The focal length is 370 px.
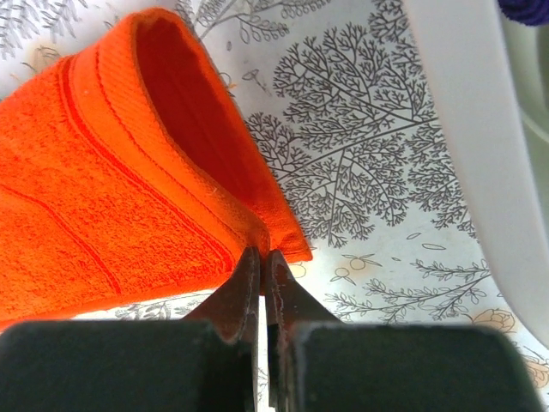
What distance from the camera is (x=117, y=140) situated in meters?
0.143

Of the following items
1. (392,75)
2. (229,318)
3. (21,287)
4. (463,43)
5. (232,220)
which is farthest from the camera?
(21,287)

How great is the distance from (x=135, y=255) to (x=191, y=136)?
0.074 metres

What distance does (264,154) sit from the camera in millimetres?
149

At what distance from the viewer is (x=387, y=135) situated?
13.4 centimetres

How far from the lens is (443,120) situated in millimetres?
49

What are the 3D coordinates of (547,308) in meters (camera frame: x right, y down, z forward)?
(0.045, 0.017, 0.061)

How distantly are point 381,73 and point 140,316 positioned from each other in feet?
0.647

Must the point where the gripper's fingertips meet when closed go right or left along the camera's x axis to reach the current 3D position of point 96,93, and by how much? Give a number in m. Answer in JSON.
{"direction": "left", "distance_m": 0.059}

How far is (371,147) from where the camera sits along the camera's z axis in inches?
5.41

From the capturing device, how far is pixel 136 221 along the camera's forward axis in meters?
0.173

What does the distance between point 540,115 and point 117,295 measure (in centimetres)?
20.6

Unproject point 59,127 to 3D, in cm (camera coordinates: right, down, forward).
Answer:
(-8.9, -3.2, 15.1)

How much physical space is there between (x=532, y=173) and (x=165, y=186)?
0.131 metres

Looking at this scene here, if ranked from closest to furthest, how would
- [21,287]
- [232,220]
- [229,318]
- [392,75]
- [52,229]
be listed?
1. [229,318]
2. [392,75]
3. [232,220]
4. [52,229]
5. [21,287]

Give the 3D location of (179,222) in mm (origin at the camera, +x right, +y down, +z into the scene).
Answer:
(-43, 8, 167)

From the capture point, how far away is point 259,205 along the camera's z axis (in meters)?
0.160

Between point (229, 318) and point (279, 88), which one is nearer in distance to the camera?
point (229, 318)

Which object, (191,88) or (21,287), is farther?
(21,287)

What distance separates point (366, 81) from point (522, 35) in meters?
0.045

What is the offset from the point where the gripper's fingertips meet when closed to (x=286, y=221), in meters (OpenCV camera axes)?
(0.009, -0.012, 0.013)

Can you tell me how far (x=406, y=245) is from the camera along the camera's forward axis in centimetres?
15.8

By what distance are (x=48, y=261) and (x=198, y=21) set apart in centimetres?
15.9

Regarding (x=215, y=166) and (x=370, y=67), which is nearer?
(x=370, y=67)

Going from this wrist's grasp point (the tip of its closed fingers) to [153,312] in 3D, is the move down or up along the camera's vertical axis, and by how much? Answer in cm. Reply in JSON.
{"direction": "down", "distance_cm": 4.6}

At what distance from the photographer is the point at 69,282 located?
210 millimetres

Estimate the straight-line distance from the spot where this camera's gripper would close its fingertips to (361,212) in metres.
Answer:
0.043
